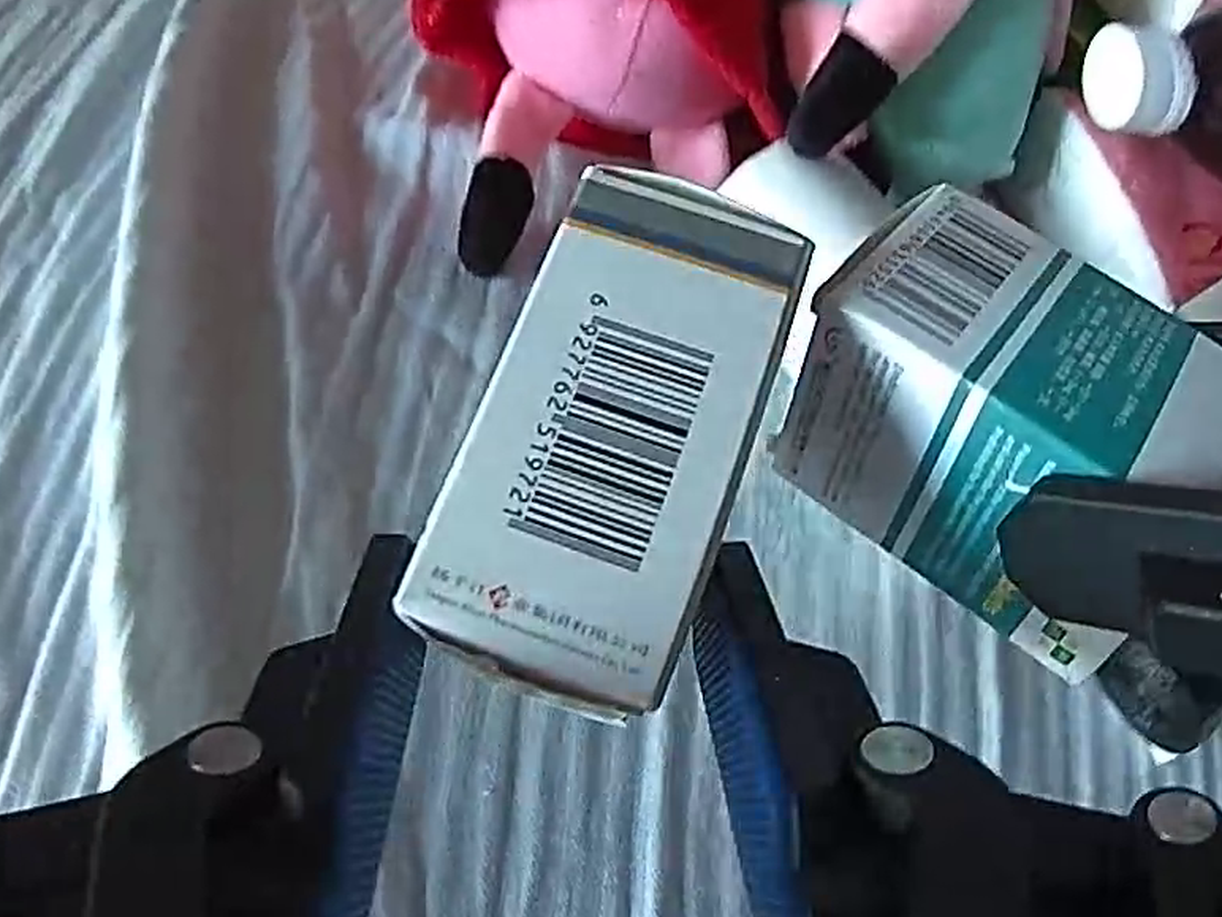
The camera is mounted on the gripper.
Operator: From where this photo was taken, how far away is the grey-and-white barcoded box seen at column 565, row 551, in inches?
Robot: The estimated depth of the grey-and-white barcoded box seen at column 565, row 551 from the camera is 4.0 inches.
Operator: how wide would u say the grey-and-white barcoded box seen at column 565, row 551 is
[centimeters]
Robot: The width across the grey-and-white barcoded box seen at column 565, row 551 works out to 3.1 centimeters.
